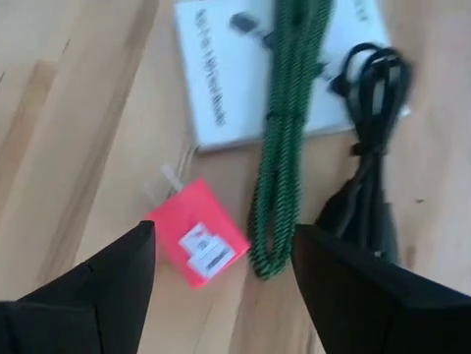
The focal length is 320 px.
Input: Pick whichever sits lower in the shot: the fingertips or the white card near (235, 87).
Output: the fingertips
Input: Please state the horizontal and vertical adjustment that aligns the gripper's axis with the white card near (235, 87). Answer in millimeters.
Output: 9 mm to the right, 43 mm up
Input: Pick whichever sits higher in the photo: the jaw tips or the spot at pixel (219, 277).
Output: the jaw tips
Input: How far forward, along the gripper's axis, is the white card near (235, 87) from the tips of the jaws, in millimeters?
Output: 77 mm
